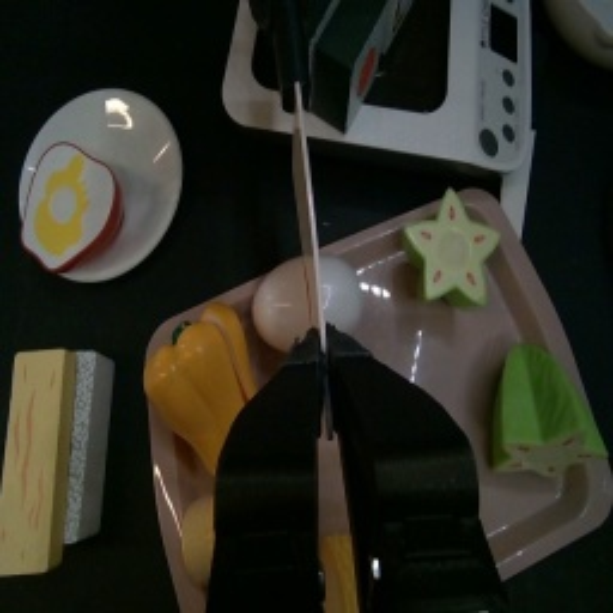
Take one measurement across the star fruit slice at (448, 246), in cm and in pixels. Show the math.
True size ~ 4.7 cm
Opposite edges: (404, 236), (488, 256)
Size in the image = sqrt((488 - 404)**2 + (256 - 236)**2) = 86 px
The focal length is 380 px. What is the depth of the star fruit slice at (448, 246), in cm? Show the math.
Depth = focal length * true size / size in the image = 380 * 4.7 / 86 = 20.8 cm
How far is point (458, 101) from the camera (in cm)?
22.9
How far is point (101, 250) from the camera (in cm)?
23.0
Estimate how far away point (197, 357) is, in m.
0.177
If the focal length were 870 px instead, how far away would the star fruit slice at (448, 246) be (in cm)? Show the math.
Depth = focal length * true size / size in the image = 870 * 4.7 / 86 = 47.5 cm
